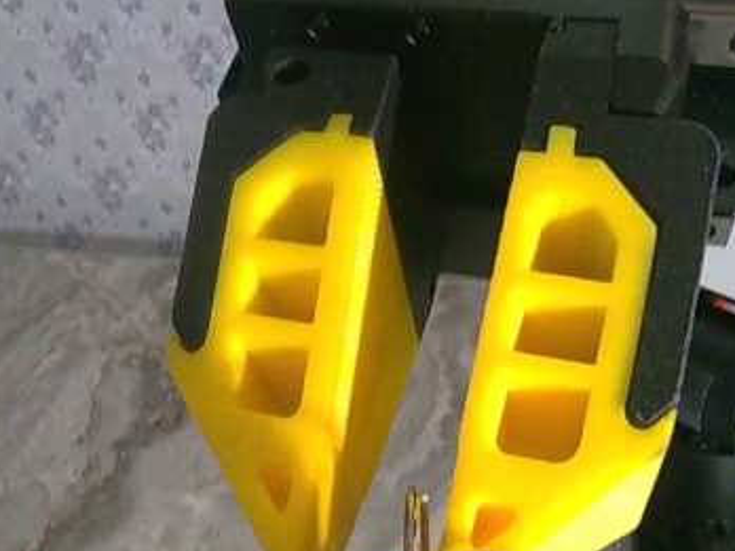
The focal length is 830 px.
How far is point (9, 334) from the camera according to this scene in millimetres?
670

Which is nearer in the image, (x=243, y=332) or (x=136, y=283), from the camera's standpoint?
(x=243, y=332)

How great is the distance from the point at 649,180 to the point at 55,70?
0.780m

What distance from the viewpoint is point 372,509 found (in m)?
0.488

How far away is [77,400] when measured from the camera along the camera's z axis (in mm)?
591

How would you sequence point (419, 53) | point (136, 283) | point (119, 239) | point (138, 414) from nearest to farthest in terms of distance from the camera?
point (419, 53)
point (138, 414)
point (136, 283)
point (119, 239)

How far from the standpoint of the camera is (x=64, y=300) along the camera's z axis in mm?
714

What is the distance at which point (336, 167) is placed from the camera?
0.389 feet

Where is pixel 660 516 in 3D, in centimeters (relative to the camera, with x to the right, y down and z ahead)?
(16.2, 13.3, 44.7)

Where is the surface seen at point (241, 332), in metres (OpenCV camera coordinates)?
(-0.018, 0.008, 0.118)

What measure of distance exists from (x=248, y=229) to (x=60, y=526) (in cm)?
43.1

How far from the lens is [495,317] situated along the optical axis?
0.350 ft

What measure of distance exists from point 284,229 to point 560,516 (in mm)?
57

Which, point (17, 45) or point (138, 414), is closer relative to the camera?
point (138, 414)

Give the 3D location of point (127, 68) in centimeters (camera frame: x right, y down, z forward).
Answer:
(-22.0, -19.0, 77.5)

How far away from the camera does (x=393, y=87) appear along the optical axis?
12.6 centimetres

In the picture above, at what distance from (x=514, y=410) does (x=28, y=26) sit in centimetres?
78.5

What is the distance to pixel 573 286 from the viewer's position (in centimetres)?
10.6

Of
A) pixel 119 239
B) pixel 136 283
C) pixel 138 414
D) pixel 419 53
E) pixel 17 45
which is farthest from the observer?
pixel 119 239

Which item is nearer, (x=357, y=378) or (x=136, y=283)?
(x=357, y=378)

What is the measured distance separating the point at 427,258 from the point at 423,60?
0.141ft

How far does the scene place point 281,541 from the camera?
107 mm

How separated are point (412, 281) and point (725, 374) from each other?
281 millimetres
